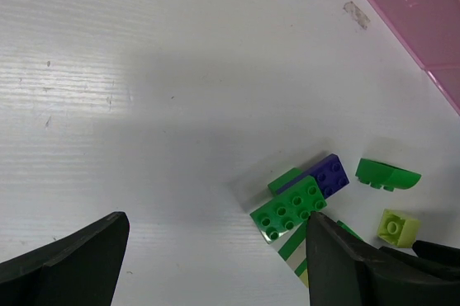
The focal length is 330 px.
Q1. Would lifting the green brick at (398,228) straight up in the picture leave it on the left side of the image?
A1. no

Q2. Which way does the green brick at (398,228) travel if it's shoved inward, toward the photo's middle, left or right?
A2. left

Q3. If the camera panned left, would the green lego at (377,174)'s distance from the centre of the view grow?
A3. yes

